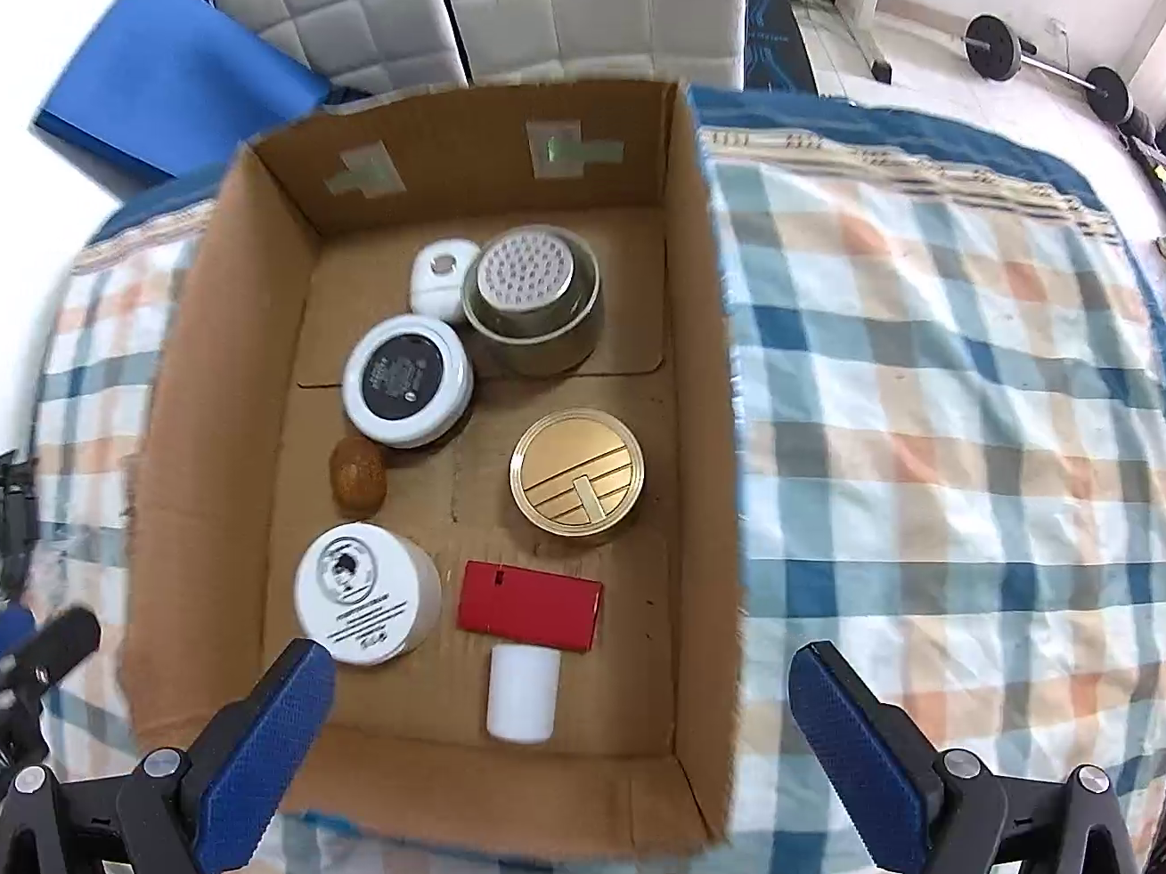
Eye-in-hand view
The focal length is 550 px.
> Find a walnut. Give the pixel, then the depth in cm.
(357, 473), 27 centimeters
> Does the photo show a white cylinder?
Yes.
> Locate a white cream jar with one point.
(364, 596)
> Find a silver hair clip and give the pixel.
I can't spot any silver hair clip.
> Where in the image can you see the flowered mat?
I'd need a view that shows the flowered mat, and this one doesn't.
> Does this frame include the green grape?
No.
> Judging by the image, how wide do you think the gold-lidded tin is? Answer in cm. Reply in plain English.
The real-world width of the gold-lidded tin is close to 6 centimeters.
